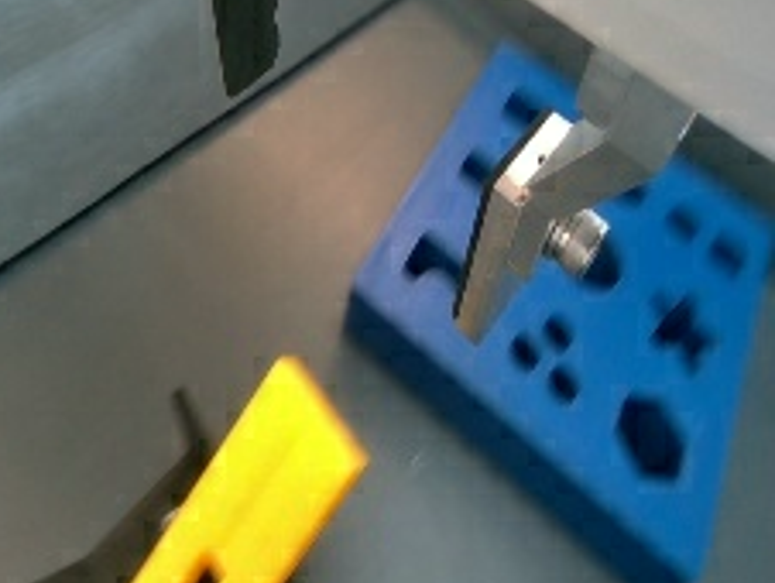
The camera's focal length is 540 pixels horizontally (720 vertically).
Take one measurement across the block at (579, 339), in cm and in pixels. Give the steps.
Actual span ≈ 24.1 cm
Edges: (499, 460), (693, 169)
Span in pixels = √((693 - 499)² + (460 - 169)²) = 350 px
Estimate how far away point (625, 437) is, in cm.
35.5
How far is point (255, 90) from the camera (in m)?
0.460
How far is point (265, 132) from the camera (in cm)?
45.1
